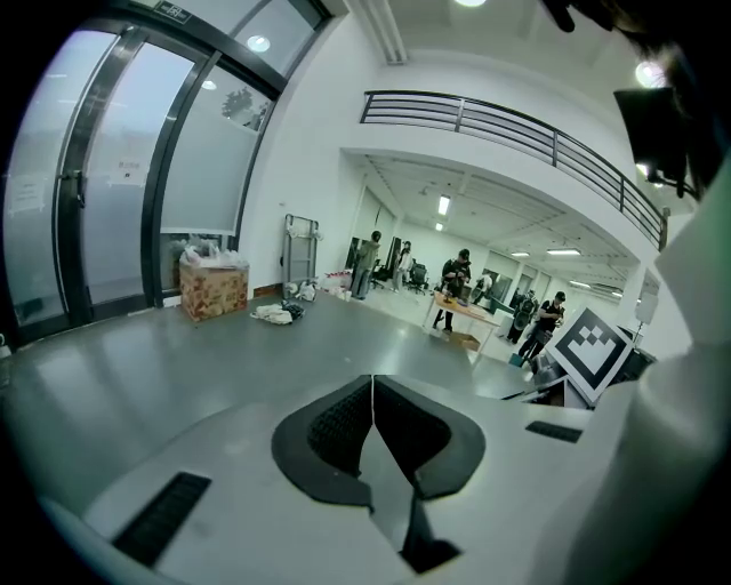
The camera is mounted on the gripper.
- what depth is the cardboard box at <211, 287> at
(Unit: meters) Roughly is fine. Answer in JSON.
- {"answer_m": 1.2}
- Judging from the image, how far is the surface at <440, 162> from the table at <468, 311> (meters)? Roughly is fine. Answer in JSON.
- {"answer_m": 2.1}
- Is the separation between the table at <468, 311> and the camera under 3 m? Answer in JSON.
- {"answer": true}
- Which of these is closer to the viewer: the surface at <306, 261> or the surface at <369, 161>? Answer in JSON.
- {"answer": "surface at <306, 261>"}
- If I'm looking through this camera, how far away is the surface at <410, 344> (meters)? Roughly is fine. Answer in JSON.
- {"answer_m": 2.0}
